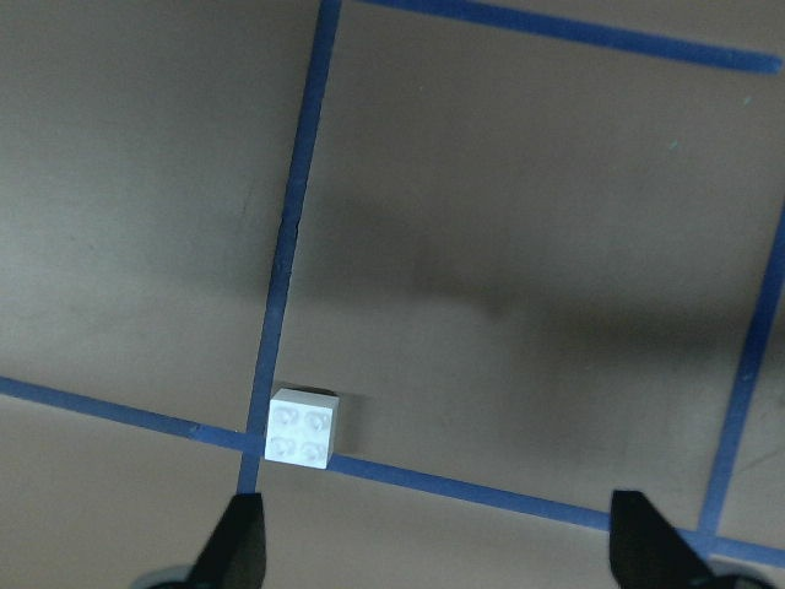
(1) Operator question: is the block on the right of the gripper? Answer yes or no.
Solution: no
